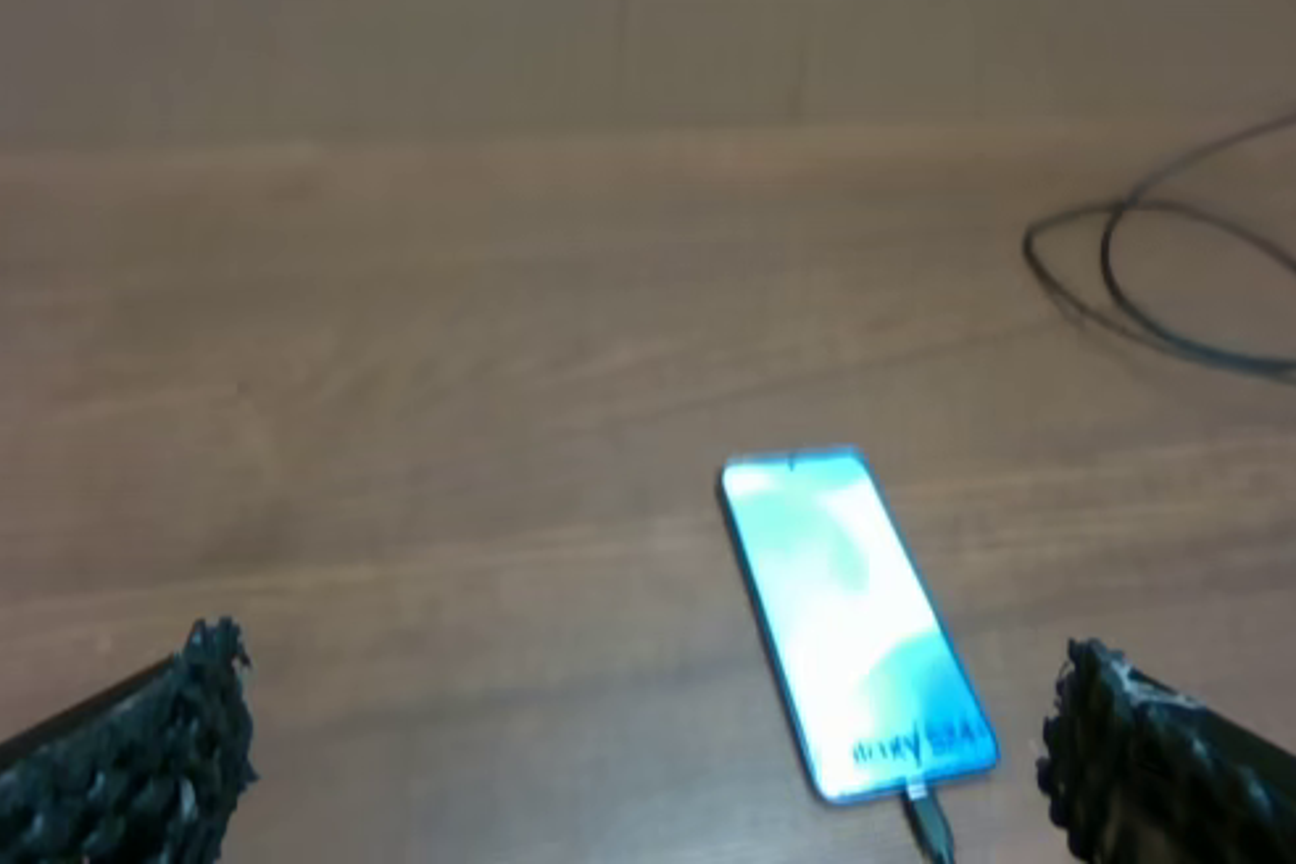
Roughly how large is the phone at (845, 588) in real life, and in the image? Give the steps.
True size ~ 15.6 cm
Edge pixels: (801, 453), (910, 783)
Size in the image = sqrt((910 - 801)**2 + (783 - 453)**2) = 348 px
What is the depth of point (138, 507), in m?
0.379
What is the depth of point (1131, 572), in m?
0.397
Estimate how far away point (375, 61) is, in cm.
59.5
